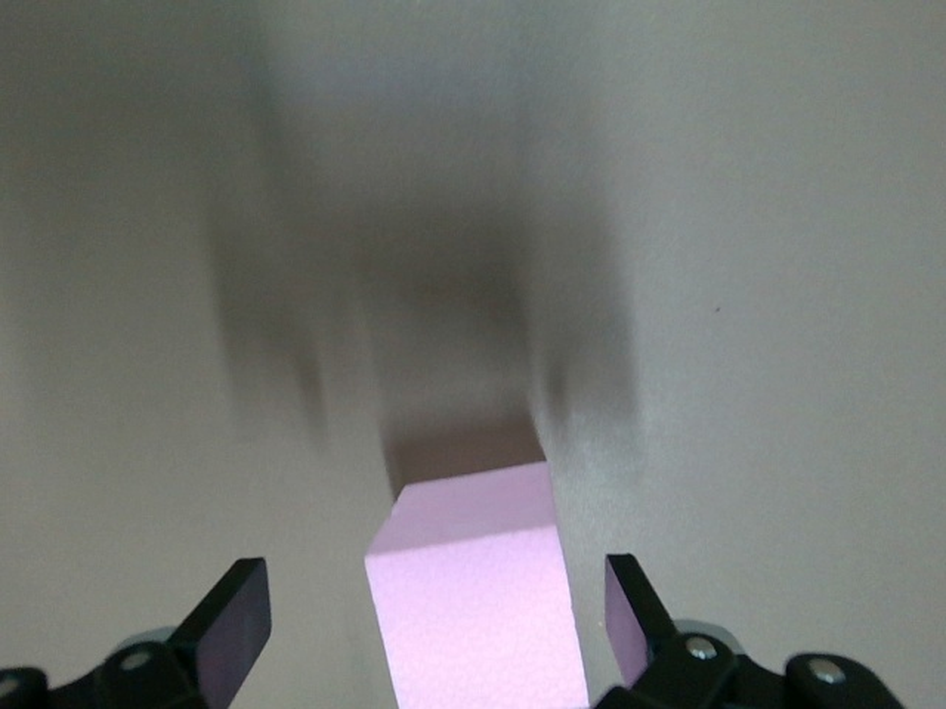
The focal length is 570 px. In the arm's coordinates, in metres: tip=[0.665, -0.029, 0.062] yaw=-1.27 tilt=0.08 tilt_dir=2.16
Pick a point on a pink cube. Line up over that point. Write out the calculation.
Pink cube: pixel (473, 591)
Where the gripper would land: (441, 551)
Gap right in the image ≈ 0.010 m
Gap up in the image ≈ -0.012 m
Image right, in the arm's axes = (cos(yaw), sin(yaw)) = (cos(-1.27), sin(-1.27)) = (0.296, -0.955)
Image up, in the arm's axes = (-sin(yaw), cos(yaw)) = (0.955, 0.296)
Move = gap right × image right + gap up × image up = 0.010 × (0.296, -0.955) + (-0.012) × (0.955, 0.296) = (-0.009, -0.013) m
New position = tip + move = (0.665, -0.029) + (-0.009, -0.013) = (0.656, -0.042) m
Distance to move = √((-0.009)² + (-0.013)²) = 0.016 m
Lined up before the move (within 0.02 m)? 0.016 < 0.02, so yes
